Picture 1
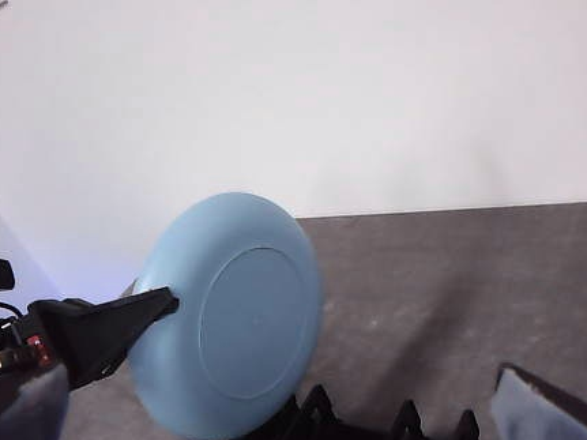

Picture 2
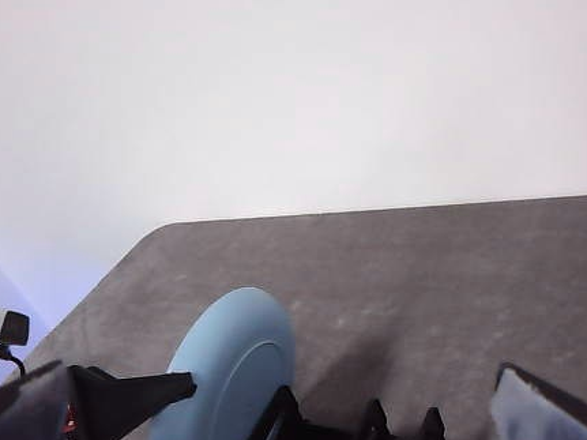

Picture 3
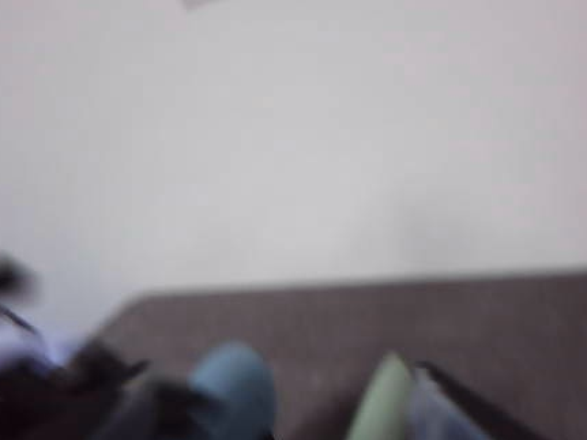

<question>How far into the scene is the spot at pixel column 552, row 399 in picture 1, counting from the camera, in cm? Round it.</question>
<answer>9</answer>
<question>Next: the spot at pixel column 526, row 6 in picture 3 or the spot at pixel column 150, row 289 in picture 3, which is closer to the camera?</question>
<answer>spot at pixel column 526, row 6 in picture 3</answer>
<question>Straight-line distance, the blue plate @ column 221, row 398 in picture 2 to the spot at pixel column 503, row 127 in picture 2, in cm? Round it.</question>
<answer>46</answer>
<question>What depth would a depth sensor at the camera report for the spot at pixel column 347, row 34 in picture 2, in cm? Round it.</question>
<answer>72</answer>
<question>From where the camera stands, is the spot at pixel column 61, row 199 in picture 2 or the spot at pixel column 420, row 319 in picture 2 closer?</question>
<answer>spot at pixel column 420, row 319 in picture 2</answer>
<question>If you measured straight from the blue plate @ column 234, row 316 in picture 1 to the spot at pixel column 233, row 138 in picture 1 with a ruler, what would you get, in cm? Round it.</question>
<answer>57</answer>
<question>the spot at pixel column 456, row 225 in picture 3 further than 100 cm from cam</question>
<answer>no</answer>
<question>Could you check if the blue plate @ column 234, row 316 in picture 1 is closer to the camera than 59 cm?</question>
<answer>yes</answer>
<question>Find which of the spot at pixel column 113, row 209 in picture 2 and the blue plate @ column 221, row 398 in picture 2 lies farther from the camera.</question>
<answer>spot at pixel column 113, row 209 in picture 2</answer>
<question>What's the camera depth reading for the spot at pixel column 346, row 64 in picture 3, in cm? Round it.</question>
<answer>76</answer>
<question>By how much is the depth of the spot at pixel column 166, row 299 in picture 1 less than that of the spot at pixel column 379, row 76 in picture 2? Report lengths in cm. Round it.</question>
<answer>39</answer>
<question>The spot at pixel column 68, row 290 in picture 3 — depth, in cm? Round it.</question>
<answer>120</answer>
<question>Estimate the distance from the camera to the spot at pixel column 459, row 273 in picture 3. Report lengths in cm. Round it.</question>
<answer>87</answer>
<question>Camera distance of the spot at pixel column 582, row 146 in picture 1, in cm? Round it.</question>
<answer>71</answer>
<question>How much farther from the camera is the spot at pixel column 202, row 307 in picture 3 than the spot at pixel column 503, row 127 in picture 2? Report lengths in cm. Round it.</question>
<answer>32</answer>
